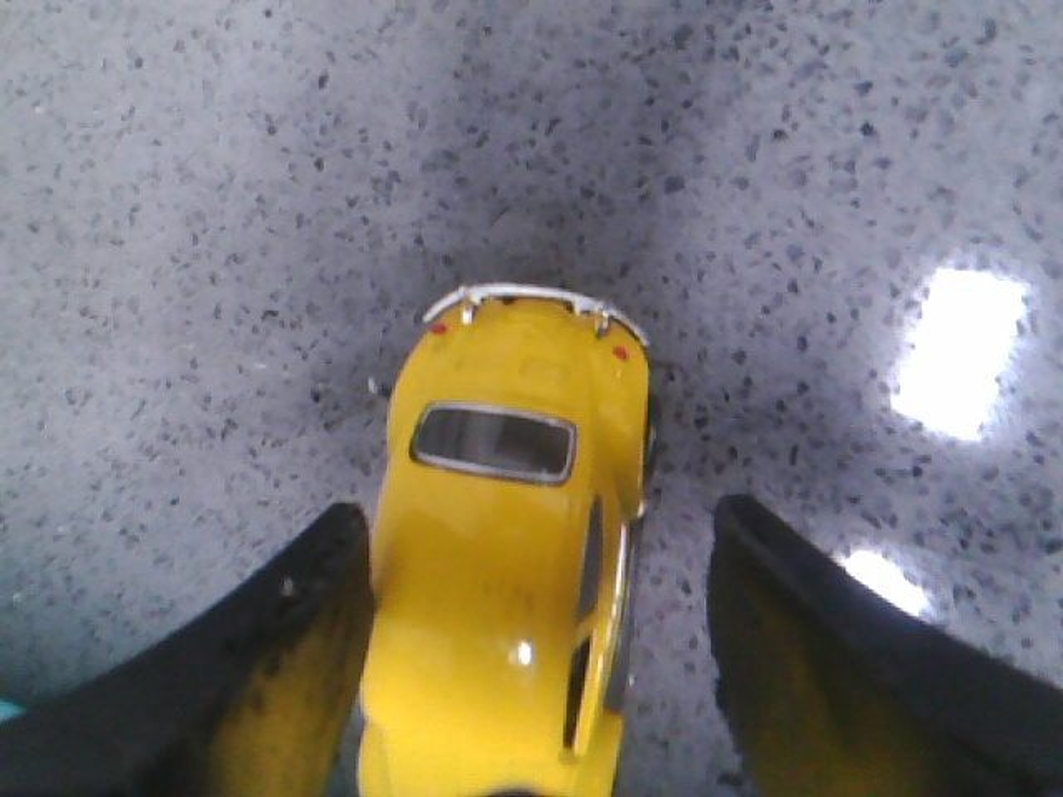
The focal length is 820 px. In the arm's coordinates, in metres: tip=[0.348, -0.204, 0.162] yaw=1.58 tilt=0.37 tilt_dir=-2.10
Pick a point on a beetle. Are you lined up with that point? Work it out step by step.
Beetle: pixel (507, 567)
Going straight down, the gripper lands at: (535, 589)
Offset right in the picture ≈ -0.004 m
Offset up in the picture ≈ 0.003 m
Picture right, in the arm's axes = (cos(yaw), sin(yaw)) = (cos(1.58), sin(1.58)) = (-0.009, 1.000)
Picture up, in the arm's axes = (-sin(yaw), cos(yaw)) = (-1.000, -0.009)
Move = offset right × picture right + offset up × picture up = -0.004 × (-0.009, 1.000) + 0.003 × (-1.000, -0.009) = (-0.003, -0.004) m
New position = tip + move = (0.348, -0.204) + (-0.003, -0.004) = (0.345, -0.208) m
Length of the move = √((-0.003)² + (-0.004)²) = 0.005 m
Lined up (within 0.02 m)? 0.005 < 0.02, so yes
